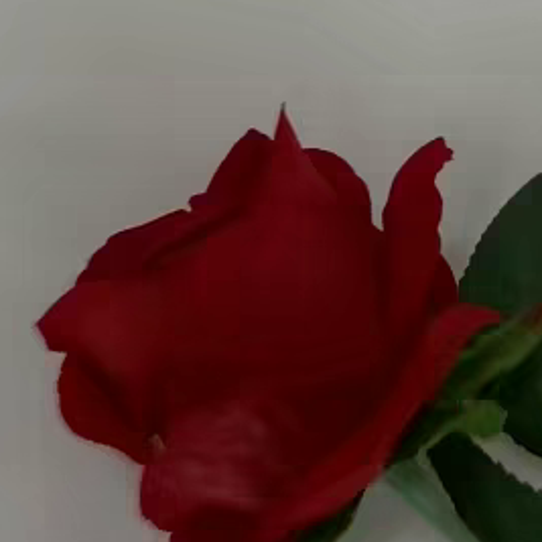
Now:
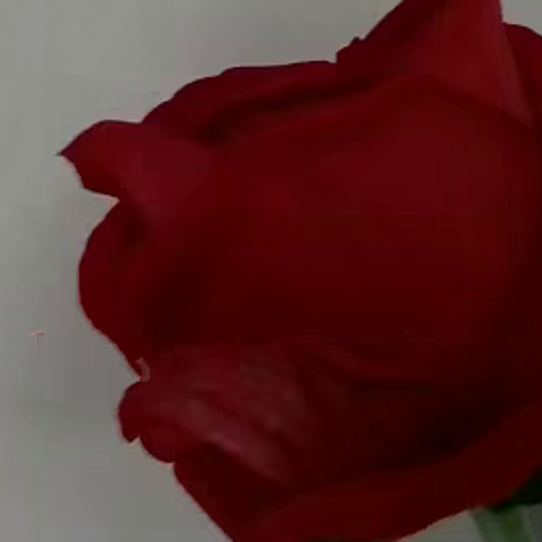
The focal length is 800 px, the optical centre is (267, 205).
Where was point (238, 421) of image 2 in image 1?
[227, 456]
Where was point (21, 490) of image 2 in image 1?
out of view
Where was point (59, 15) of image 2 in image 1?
out of view
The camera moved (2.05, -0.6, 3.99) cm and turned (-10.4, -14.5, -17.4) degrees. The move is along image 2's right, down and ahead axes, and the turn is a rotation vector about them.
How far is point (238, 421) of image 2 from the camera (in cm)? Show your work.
Same point in image 1: (227, 456)
Lens distortion: small
Without the rotation = (227, 456) rotated by (10.4, 14.5, 17.4) degrees = (376, 314)
Shift in x = 376 - 238 = 138 px
Pixels from centre = 376 - 267 = 109 px
Depth = (focal length * move right - pixels from centre * move ahead) / shift = (800 * 2.05 - 109 * 3.99) / 138 = (1640 - 434.91) / 138 = 1205.09 / 138 = 8.7 cm
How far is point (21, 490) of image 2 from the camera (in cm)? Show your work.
Same point in image 1: out of view, so can't triangulate
Depth by eye ≈ 14.4 cm
